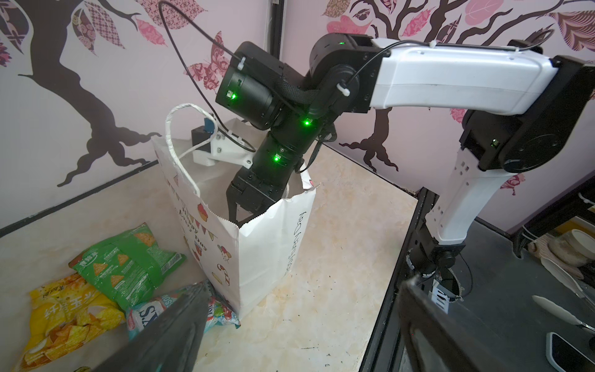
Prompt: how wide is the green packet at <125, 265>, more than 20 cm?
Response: no

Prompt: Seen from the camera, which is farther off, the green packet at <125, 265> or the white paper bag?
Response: the green packet

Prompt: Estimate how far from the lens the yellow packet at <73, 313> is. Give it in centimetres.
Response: 34.9 cm

